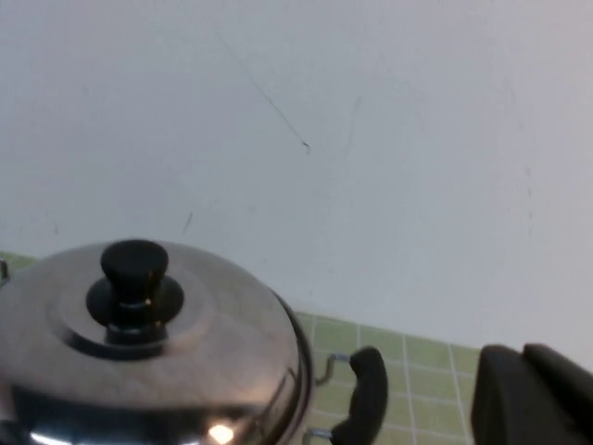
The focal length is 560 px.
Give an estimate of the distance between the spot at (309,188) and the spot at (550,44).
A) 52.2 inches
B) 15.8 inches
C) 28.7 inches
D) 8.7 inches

D)

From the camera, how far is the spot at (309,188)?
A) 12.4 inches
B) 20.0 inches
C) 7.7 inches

B)

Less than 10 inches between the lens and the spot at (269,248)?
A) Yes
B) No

B)

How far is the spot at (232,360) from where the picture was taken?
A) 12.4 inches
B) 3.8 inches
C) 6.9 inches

A)

